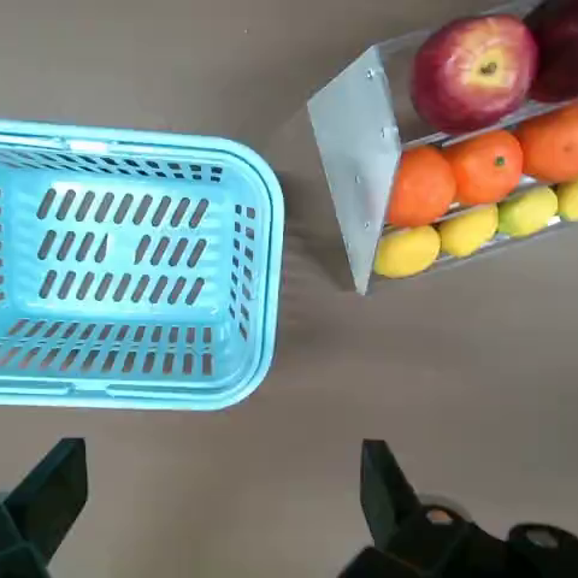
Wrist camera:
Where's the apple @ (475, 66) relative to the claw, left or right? Right.
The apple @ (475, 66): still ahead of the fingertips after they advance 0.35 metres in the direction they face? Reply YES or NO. NO.
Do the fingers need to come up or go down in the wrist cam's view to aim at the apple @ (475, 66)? Up.
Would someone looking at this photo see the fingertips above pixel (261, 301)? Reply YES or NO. NO.
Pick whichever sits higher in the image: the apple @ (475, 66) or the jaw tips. The apple @ (475, 66).
